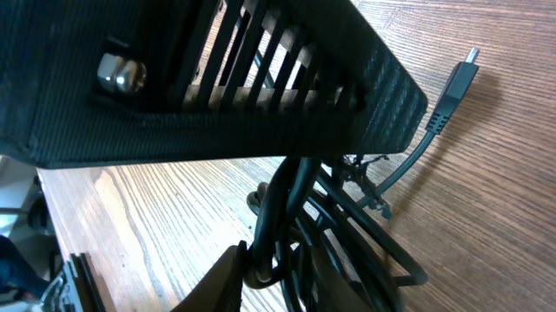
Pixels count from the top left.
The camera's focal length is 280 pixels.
How far does the camera sit from pixel (406, 144)? -> around 0.069 m
How far from the camera would you say pixel (23, 216) is? -> around 1.911 m
From the camera's point of view, how much farther is pixel (17, 170) than pixel (424, 104)? -> around 1.709 m
Please determine whether pixel (119, 246) is closer to the camera than pixel (34, 233). Yes or no? -> yes
Say the depth of pixel (375, 80). -> around 0.061 m
